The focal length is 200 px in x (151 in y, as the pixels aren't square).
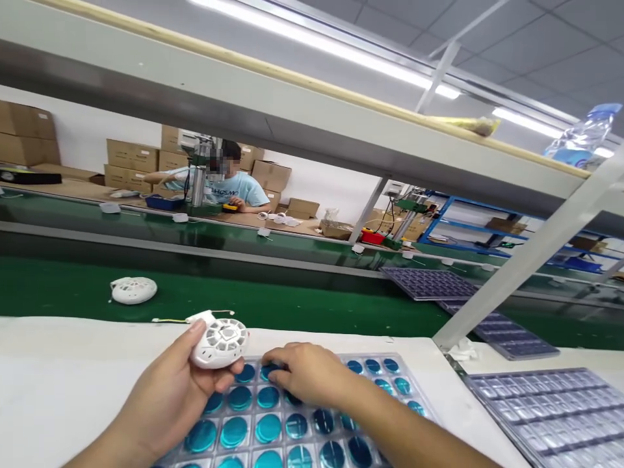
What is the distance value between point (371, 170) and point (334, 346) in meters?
0.823

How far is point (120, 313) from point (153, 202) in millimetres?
783

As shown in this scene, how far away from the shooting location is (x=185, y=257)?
106.1cm

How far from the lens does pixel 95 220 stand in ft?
2.662

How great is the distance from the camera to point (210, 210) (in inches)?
39.55

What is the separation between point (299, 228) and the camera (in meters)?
1.154

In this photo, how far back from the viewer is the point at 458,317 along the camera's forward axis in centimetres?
42.7

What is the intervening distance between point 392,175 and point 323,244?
569 millimetres

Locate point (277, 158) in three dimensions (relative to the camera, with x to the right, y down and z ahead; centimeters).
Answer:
(-47.0, -137.7, 280.2)

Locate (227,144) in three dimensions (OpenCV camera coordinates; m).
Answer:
(-0.387, -0.541, 0.938)

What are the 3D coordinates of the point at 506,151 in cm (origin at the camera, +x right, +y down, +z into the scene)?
(25.4, -14.3, 26.4)

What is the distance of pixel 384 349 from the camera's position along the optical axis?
1.346 ft

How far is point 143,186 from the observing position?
8.251 feet

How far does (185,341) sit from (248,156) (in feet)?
7.833

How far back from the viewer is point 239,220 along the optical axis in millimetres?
1031

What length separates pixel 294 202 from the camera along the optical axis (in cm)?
294.5
